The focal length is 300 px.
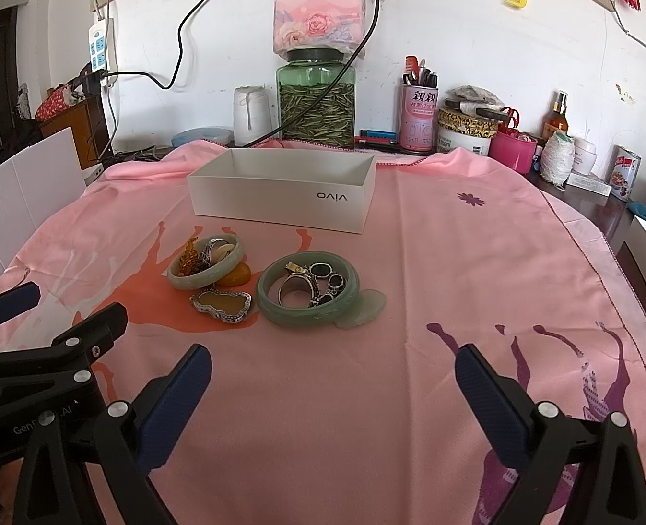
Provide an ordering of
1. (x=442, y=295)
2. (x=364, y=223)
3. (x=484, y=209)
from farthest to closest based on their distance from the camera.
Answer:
(x=484, y=209) > (x=364, y=223) > (x=442, y=295)

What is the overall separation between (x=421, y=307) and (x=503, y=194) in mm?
262

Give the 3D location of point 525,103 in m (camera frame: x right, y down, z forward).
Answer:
(0.392, -0.312, 0.411)

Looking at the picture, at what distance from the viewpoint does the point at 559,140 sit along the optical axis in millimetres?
355

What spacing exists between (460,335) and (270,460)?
0.14 metres

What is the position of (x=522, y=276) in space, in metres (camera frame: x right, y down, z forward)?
(0.172, 0.011, 0.212)

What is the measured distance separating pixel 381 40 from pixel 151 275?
51.0cm

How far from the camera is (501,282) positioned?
0.21 m

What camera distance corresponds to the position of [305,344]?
172mm

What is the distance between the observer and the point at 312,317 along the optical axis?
6.88 inches

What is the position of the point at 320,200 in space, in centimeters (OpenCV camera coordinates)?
(-0.3, -5.4, 25.1)

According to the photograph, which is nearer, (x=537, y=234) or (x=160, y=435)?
(x=160, y=435)

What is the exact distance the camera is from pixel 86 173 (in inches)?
18.30

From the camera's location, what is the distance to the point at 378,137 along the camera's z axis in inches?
20.20

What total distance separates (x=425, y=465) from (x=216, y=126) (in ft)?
2.14

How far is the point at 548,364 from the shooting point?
14.1 centimetres

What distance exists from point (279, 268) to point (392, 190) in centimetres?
18.6

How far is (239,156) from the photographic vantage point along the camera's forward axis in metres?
0.34

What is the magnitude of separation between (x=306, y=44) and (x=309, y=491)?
0.47m

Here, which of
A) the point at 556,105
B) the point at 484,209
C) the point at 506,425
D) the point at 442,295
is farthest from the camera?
the point at 556,105

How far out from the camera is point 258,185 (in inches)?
10.21

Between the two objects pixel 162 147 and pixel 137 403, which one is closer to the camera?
pixel 137 403

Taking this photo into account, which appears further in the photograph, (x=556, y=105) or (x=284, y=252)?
(x=556, y=105)
